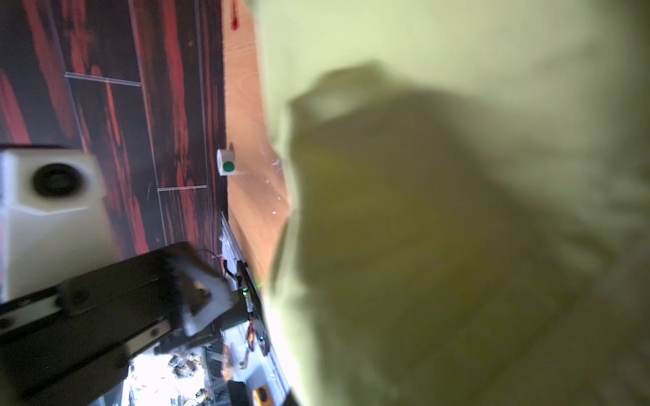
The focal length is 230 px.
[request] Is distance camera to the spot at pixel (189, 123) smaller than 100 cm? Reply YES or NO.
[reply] YES.
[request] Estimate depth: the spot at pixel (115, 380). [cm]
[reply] It's 13.5 cm away.
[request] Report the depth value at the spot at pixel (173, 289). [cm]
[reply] 17.5 cm from the camera.
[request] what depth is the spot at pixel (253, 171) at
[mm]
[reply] 402 mm or so.
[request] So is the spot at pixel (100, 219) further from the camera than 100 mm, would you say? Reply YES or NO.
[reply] YES.
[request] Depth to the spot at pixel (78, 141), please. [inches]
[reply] I'd estimate 18.5 in.
